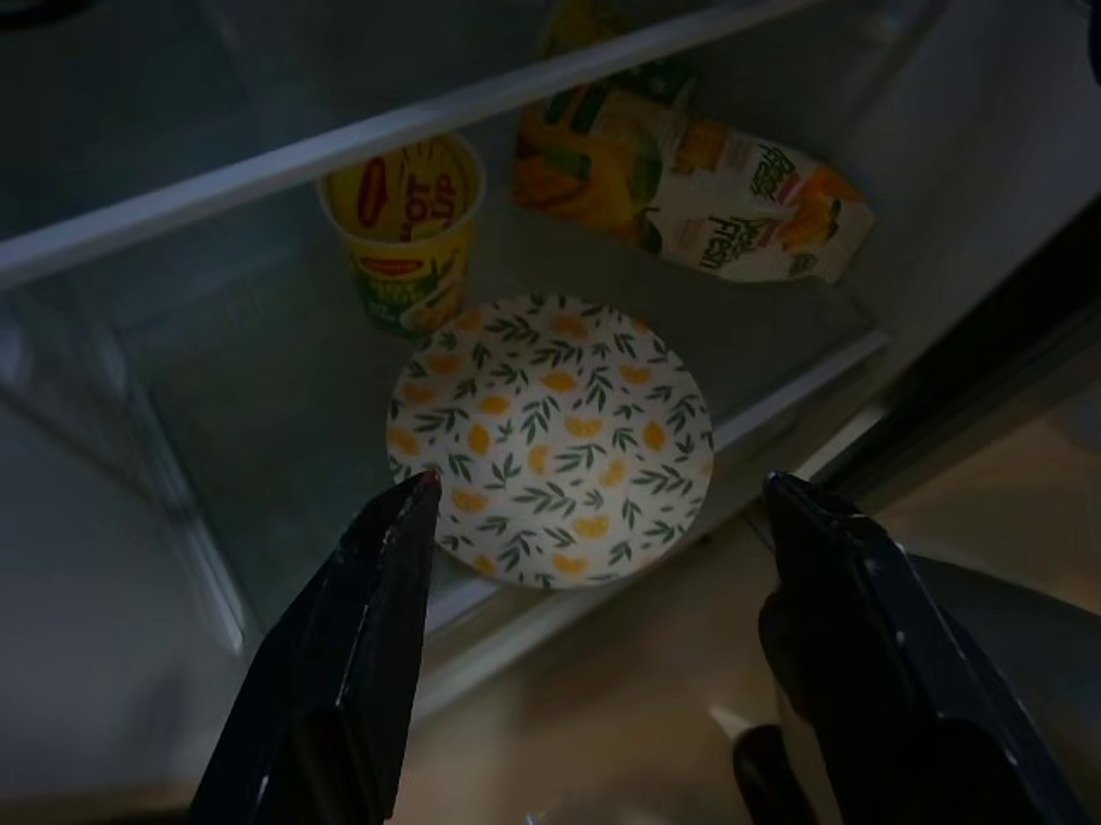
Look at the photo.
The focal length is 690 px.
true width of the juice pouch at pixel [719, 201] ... 6.3 cm.
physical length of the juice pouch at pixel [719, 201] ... 16.8 cm.
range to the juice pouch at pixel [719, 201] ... 30.5 cm.
